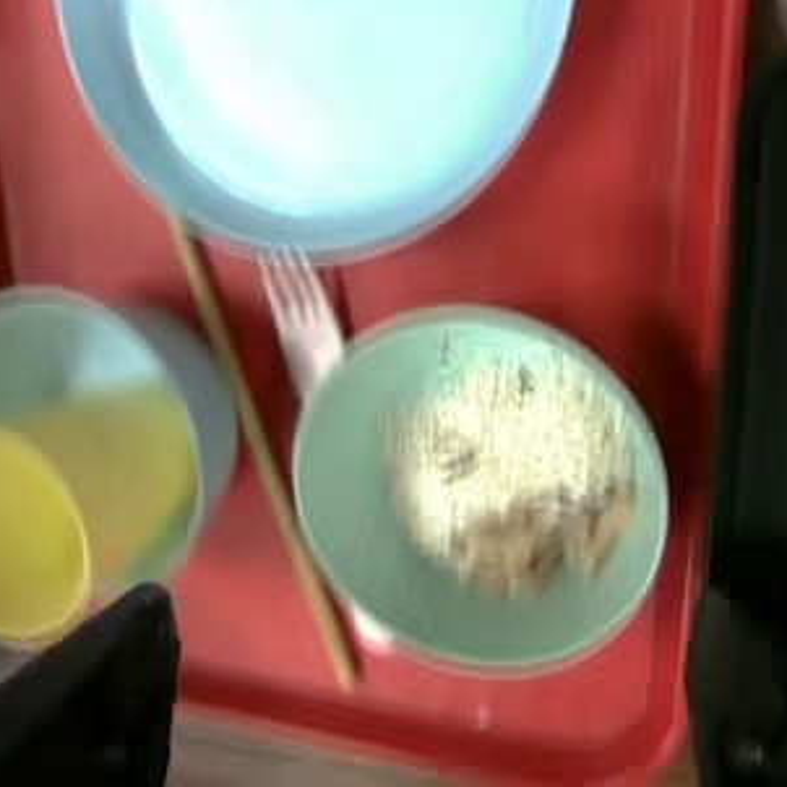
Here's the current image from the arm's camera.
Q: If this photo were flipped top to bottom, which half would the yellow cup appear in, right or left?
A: left
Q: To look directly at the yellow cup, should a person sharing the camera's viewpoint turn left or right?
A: left
